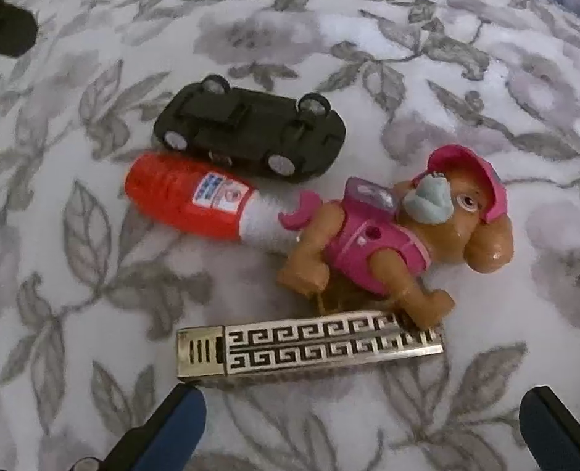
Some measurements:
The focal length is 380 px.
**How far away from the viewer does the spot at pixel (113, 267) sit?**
About 5.6 inches

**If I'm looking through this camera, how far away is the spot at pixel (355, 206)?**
About 4.2 inches

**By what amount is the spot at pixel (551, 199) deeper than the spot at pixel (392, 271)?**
About 1.4 inches

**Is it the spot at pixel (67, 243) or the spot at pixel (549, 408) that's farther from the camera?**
The spot at pixel (67, 243)

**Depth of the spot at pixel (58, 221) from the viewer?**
About 6.1 inches

